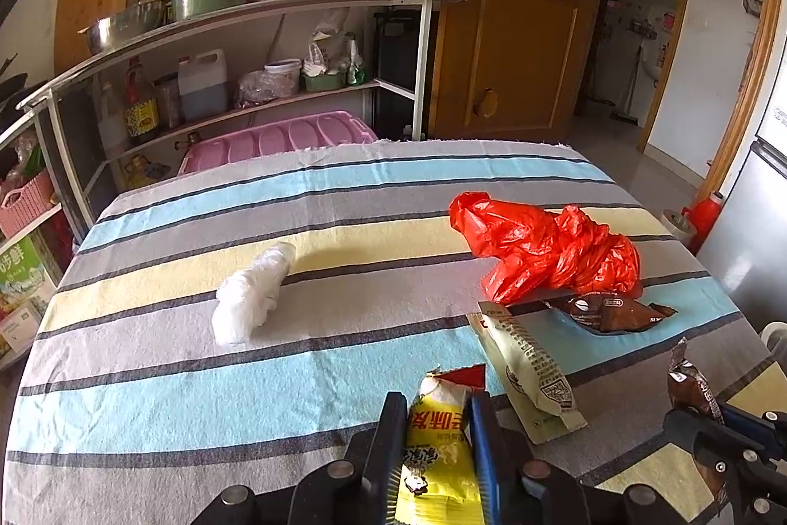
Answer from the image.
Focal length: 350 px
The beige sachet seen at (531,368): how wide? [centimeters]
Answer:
2.7 cm
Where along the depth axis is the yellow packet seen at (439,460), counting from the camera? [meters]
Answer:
0.102 m
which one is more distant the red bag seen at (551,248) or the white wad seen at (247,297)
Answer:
the red bag
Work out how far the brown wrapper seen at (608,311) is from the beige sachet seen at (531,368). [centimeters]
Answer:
7.1 cm
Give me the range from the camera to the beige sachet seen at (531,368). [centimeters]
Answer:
15.9 cm
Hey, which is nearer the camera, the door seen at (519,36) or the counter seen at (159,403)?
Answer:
the counter
